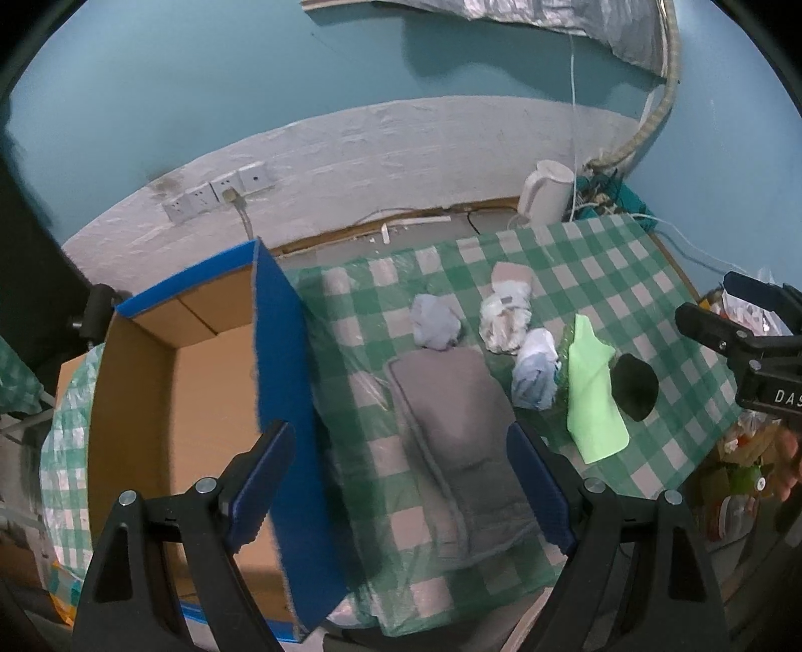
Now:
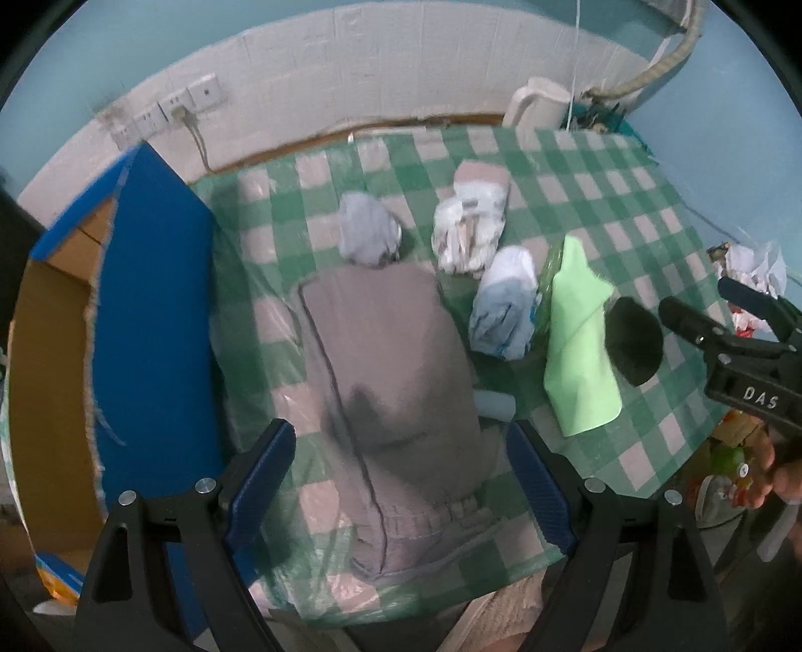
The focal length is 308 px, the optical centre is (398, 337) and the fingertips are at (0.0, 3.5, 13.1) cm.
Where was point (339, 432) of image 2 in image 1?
[429, 465]
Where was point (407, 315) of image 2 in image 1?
[469, 383]
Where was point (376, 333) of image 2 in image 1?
[449, 396]
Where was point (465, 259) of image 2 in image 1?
[506, 341]
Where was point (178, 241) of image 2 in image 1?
[289, 325]
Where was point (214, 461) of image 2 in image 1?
[319, 499]
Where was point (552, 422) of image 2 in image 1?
[576, 454]
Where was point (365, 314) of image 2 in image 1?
[439, 384]
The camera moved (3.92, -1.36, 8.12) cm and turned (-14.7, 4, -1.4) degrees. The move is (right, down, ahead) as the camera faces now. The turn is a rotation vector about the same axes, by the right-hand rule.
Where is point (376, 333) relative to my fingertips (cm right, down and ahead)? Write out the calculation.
Same point in image 1: (449, 396)
Lens distortion: small
Without the rotation = (449, 396) rotated by (14.7, -4, 1.4) degrees = (426, 317)
Parallax in x = 426 - 376 = 50 px
Pixels from centre = 426 - 398 = 28 px
Depth = (focal length * move right - pixels from centre * move ahead) / parallax = (308 * 3.92 - 28 * 8.12) / 50 = (1207.36 - 227.36) / 50 = 980 / 50 = 19.6 cm
Right of the camera = (x - centre x) * depth / focal length = (376 - 398) * 19.6 / 308 = -1.4 cm
Down from the camera = (y - centre y) * depth / focal length = (333 - 337) * 19.6 / 308 = -0.3 cm
From the fingertips = (right, down, depth) - fingertips = (-1.4, -0.3, 19.6) - (0.0, 3.5, 13.1) = (-1.4, -3.8, 6.5) cm
If I closed now, would that point be between the fingertips? no
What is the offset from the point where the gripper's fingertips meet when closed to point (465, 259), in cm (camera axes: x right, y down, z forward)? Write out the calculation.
Same point in image 1: (506, 341)
Lens distortion: too large to triangulate
Estimated depth ~ 20.9 cm
Right of the camera ~ 4.7 cm
Down from the camera ~ -5.6 cm
From the fingertips = (right, down, depth) - fingertips = (4.7, -5.6, 20.9) - (0.0, 3.5, 13.1) = (4.7, -9.1, 7.8) cm
If I closed now, would that point be between the fingertips? no
